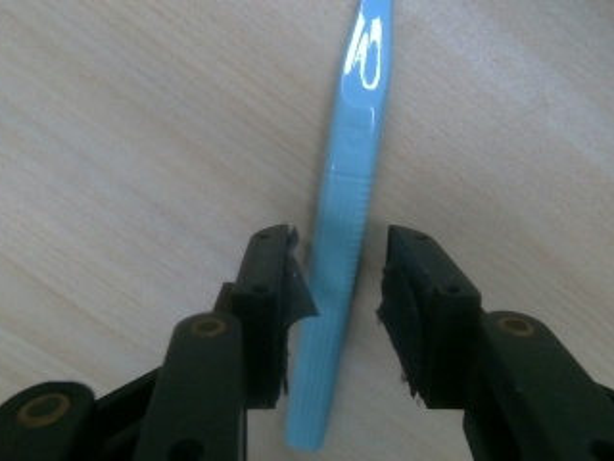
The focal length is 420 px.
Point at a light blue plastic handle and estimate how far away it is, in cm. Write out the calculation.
Location: (355, 127)
Edge pixels: (317, 220), (363, 227)
Apparent size = sqrt((363 - 317)^2 + (227 - 220)^2) = 47 px
Actual size ≈ 1.2 cm
Depth = focal length * actual size / apparent size = 420 * 1.2 / 47 = 10.7 cm
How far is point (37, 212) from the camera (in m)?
0.118
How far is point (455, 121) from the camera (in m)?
0.107
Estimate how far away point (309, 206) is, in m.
0.114
